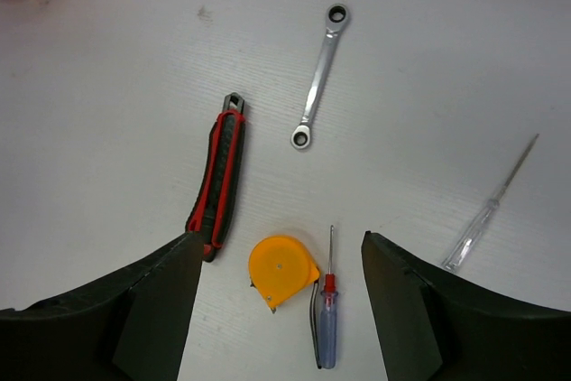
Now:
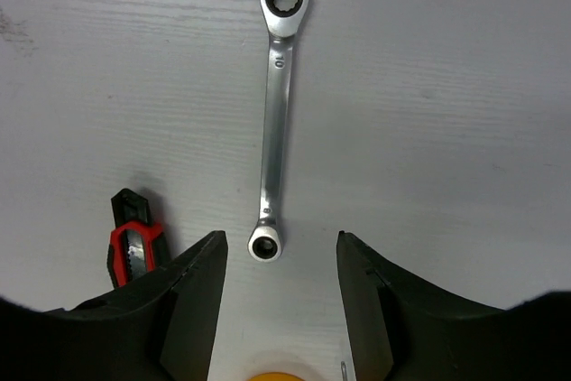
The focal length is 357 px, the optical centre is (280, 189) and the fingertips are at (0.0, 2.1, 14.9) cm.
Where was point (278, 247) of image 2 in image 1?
[308, 141]
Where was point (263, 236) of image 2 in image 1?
[301, 132]
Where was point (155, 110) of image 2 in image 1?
[260, 60]
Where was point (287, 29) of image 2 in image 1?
[335, 28]
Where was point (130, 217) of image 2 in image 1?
[232, 107]
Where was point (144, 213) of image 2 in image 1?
[240, 107]
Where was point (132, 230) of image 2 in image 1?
[230, 115]
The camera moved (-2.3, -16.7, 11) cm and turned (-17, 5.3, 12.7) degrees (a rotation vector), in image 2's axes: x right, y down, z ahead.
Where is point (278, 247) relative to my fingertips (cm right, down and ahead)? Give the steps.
In image 1: (308, 141)
Lens distortion: small
Without the rotation = (308, 141) rotated by (17, -5.3, -12.7) degrees = (251, 24)
Disparity in y = 24 - 247 = -223 px
Pixels from centre = 24 - 189 = -165 px
Depth = (focal length * move down - pixels from centre * move ahead) / disparity = (357 * (-16.7) - (-165) * 11) / (-223) = (-5961.9 - (-1815)) / (-223) = -4146.9 / (-223) = 18.6 cm
Right of the camera = (x - centre x) * depth / focal length = (278 - 280) * 18.6 / 357 = -0.1 cm
Down from the camera = (y - centre y) * depth / focal length = (247 - 189) * 18.6 / 357 = 3.0 cm
Offset = (right, down, depth) - fingertips = (-0.1, 3.0, 18.6) - (0.0, 2.1, 14.9) = (-0.1, 0.9, 3.7) cm
Is that point where the fingertips would close? no
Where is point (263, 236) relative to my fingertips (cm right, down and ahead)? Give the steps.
In image 1: (301, 132)
Lens distortion: small
Without the rotation = (301, 132) rotated by (17, -5.3, -12.7) degrees = (241, 15)
Disparity in y = 15 - 236 = -221 px
Pixels from centre = 15 - 189 = -174 px
Depth = (focal length * move down - pixels from centre * move ahead) / disparity = (357 * (-16.7) - (-174) * 11) / (-221) = (-5961.9 - (-1914)) / (-221) = -4047.9 / (-221) = 18.3 cm
Right of the camera = (x - centre x) * depth / focal length = (263 - 280) * 18.3 / 357 = -0.9 cm
Down from the camera = (y - centre y) * depth / focal length = (236 - 189) * 18.3 / 357 = 2.4 cm
Offset = (right, down, depth) - fingertips = (-0.9, 2.4, 18.3) - (0.0, 2.1, 14.9) = (-0.9, 0.3, 3.4) cm
Is that point where the fingertips would close? no
